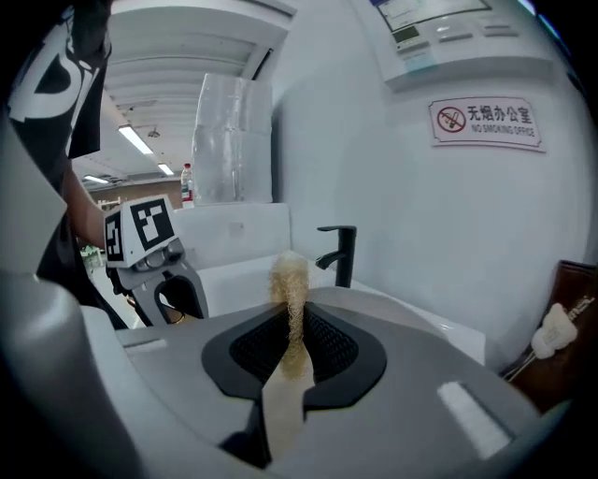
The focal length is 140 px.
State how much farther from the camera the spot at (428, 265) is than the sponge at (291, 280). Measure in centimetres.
13.9 cm
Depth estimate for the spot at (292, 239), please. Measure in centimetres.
67.8 cm
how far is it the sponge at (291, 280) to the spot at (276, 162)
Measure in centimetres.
77.6 cm
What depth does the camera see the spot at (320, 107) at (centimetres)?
43.1 cm
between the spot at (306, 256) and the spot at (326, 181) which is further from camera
The spot at (306, 256)
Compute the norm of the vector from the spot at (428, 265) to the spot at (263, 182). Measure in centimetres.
68.1 cm
